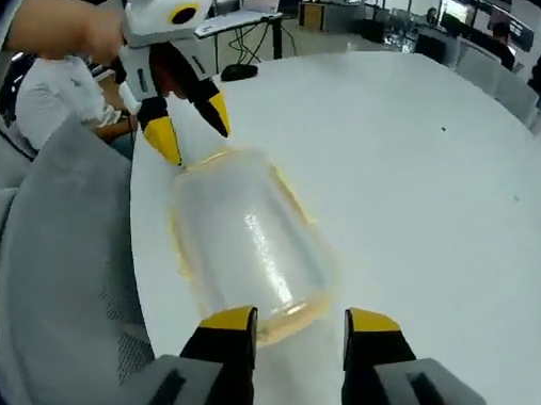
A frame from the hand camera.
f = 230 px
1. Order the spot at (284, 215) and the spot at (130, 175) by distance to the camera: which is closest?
the spot at (284, 215)
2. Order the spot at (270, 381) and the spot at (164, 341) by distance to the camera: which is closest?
the spot at (270, 381)
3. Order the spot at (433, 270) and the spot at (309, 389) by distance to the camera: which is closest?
the spot at (309, 389)
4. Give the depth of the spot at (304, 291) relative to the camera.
roughly 21.2 cm
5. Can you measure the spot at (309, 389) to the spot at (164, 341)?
roughly 15.5 cm
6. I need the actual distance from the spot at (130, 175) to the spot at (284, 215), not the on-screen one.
roughly 30.7 cm
